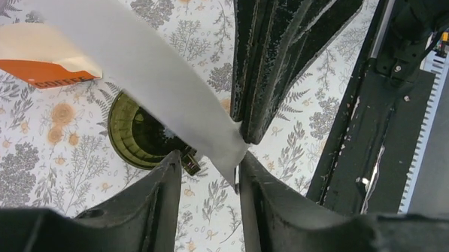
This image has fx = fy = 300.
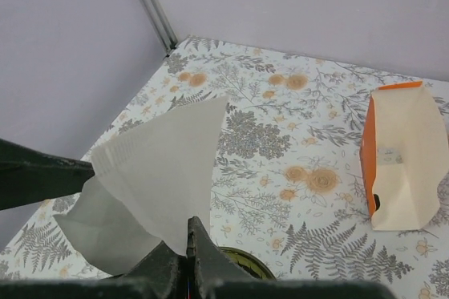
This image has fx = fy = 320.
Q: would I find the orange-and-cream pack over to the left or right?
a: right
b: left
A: a
